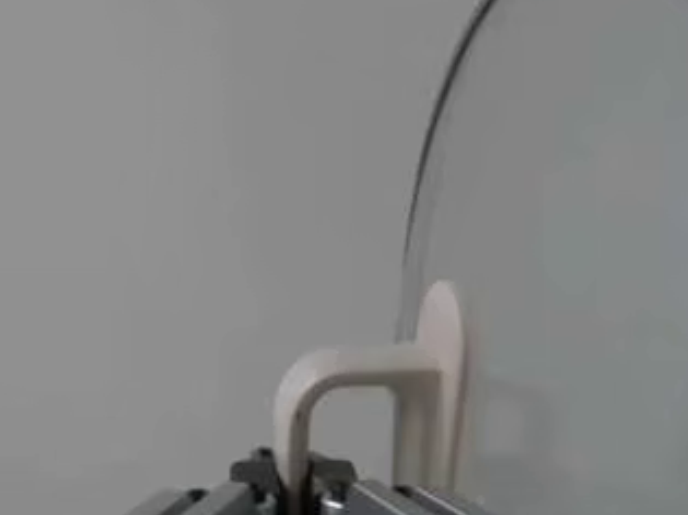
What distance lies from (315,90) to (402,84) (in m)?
0.064

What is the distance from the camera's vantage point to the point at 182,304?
57.8 centimetres

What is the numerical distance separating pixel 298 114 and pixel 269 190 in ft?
0.202

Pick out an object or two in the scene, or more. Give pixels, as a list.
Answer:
- glass lid [636,219]

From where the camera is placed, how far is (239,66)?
0.540m

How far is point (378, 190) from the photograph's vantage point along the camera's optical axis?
0.563 meters

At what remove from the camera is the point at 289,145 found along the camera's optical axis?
1.815ft

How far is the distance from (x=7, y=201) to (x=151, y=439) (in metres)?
0.235

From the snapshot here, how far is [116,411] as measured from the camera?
1.956ft

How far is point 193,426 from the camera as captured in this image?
600 mm

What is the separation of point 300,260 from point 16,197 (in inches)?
9.27

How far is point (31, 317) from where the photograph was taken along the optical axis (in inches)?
22.71

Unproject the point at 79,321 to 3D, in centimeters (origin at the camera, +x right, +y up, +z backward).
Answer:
(-22.3, -5.4, -57.8)

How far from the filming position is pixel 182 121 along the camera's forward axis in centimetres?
54.7

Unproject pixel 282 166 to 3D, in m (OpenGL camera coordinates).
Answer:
(-0.049, 0.069, -0.557)

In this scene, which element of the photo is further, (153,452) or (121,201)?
(153,452)
